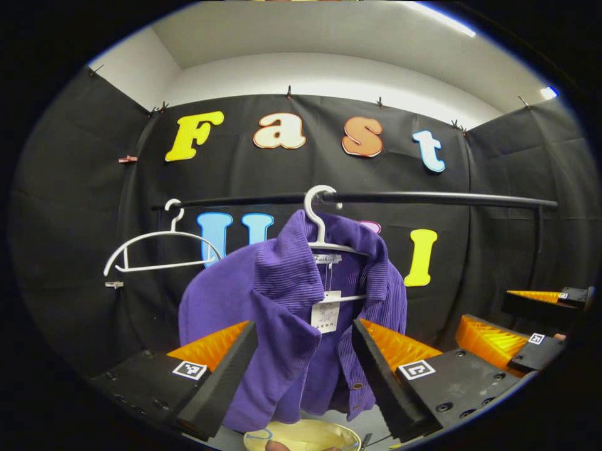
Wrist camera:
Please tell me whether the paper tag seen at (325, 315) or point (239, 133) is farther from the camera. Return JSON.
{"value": "point (239, 133)"}
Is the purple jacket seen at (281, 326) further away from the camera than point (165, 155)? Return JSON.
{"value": false}
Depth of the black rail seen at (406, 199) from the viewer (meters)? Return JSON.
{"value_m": 0.219}
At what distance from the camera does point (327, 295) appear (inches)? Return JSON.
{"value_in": 12.0}
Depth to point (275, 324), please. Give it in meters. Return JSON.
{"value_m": 0.235}
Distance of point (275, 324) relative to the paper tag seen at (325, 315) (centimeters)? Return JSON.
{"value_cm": 10.4}
